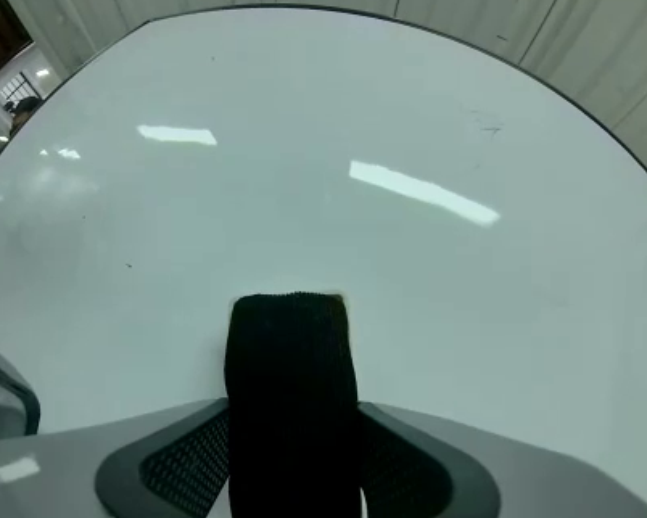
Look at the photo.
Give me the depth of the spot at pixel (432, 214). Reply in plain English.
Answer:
The spot at pixel (432, 214) appears at a camera distance of 15.4 centimeters.
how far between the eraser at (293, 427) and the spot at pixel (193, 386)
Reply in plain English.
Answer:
The direct distance between the eraser at (293, 427) and the spot at pixel (193, 386) works out to 6.5 centimeters.
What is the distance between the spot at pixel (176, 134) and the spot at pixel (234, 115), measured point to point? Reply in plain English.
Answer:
The distance of the spot at pixel (176, 134) from the spot at pixel (234, 115) is about 5.2 centimeters.
